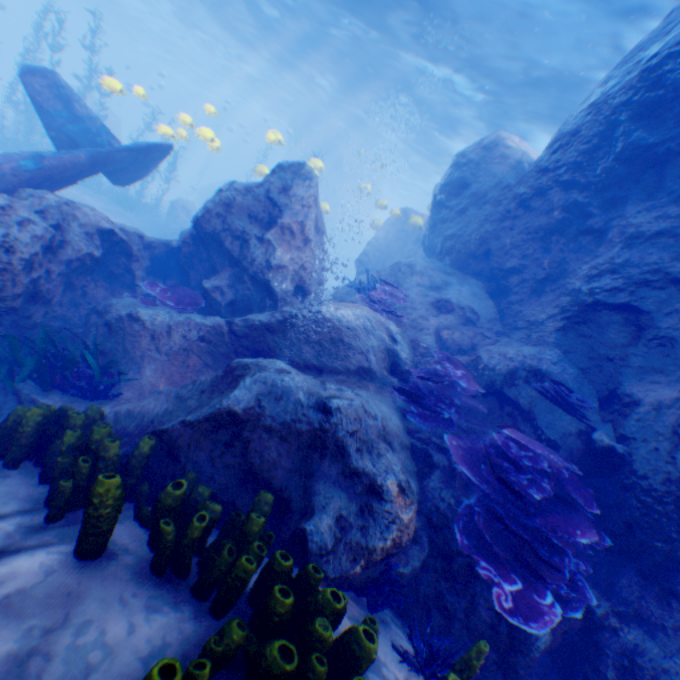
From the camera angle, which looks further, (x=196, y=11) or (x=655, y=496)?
(x=196, y=11)

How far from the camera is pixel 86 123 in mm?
10361

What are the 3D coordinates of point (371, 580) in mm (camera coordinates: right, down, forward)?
(326, 2417, 4333)

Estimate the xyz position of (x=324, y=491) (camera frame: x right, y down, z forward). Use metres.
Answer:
(-0.14, 1.46, 4.16)

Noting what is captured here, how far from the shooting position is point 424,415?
250 inches

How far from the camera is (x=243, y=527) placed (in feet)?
10.9

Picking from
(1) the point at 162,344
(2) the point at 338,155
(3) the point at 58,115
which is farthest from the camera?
(2) the point at 338,155

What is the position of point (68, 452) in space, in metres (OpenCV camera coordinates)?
(-2.23, 0.93, 3.66)

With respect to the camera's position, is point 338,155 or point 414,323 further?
point 338,155

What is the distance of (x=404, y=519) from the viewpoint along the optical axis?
13.7 ft

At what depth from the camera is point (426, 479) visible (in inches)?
205

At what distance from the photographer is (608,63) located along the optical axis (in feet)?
41.7

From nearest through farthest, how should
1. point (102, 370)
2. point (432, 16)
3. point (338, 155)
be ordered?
1. point (102, 370)
2. point (432, 16)
3. point (338, 155)

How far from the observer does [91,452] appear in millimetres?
3688

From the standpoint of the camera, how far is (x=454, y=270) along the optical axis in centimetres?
1066

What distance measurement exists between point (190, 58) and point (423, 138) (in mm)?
30075

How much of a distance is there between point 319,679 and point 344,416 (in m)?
2.20

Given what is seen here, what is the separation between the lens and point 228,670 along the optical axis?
270 centimetres

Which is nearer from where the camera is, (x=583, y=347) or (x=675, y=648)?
(x=675, y=648)

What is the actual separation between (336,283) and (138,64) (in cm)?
6074

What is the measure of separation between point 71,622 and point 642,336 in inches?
275

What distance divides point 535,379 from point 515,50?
540 inches

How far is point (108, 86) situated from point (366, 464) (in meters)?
13.8
